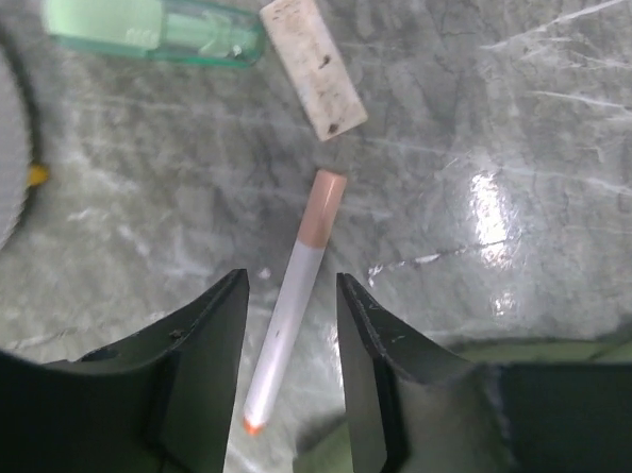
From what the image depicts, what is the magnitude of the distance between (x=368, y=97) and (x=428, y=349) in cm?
11.4

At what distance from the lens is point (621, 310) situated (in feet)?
0.57

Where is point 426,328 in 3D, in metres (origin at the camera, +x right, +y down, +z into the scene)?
(0.048, 0.040, 0.182)

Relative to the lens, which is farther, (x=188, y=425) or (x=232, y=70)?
(x=232, y=70)

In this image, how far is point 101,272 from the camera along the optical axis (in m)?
0.19

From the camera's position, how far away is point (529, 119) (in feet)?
0.53

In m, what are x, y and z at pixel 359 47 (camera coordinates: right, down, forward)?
(0.017, -0.074, 0.162)

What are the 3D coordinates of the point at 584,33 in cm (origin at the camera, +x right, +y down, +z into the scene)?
(10.0, -7.6, 15.5)

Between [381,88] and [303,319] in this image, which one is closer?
[381,88]

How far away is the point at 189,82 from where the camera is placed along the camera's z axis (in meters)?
0.17

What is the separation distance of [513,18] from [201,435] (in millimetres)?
173

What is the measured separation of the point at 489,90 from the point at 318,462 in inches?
6.73

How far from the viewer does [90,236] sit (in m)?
0.19

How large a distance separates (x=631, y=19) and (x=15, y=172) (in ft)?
0.78

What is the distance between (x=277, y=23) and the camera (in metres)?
0.15

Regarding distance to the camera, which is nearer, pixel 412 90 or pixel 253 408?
pixel 412 90

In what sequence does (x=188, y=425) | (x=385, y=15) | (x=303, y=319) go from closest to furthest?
(x=188, y=425) < (x=385, y=15) < (x=303, y=319)

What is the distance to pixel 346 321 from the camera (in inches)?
4.44

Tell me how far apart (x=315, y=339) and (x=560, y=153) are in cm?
12.7

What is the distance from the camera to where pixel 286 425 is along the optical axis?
197 millimetres

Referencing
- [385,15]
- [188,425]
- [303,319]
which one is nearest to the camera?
[188,425]

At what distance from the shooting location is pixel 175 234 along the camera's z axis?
184 mm

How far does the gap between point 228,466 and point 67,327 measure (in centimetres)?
10.4
